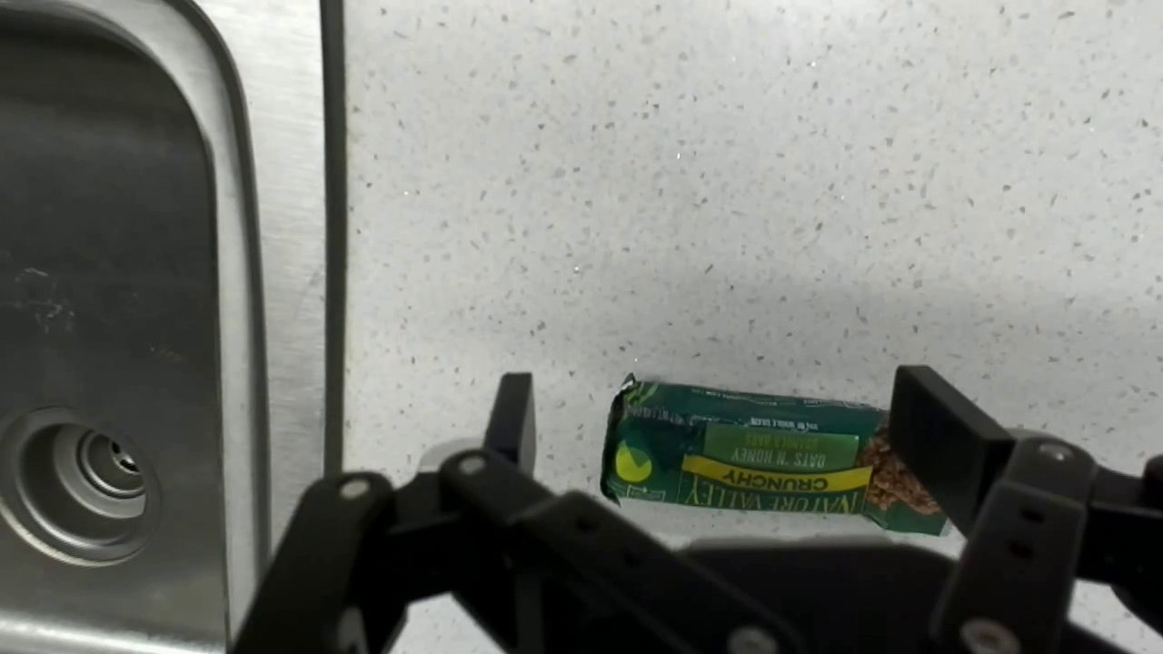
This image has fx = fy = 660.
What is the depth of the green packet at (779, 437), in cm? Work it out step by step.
Real size ≈ 4.1 cm
Edges: (772, 510), (784, 397)
Size in the image = √((784 − 772)² + (510 − 397)²) = 114 px
Distance = focal length × real size ÷ size in the image = 660 × 4.1 ÷ 114 = 23.7 cm
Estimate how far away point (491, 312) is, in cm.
24.6
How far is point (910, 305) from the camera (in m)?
0.24
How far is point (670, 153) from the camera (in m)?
0.23
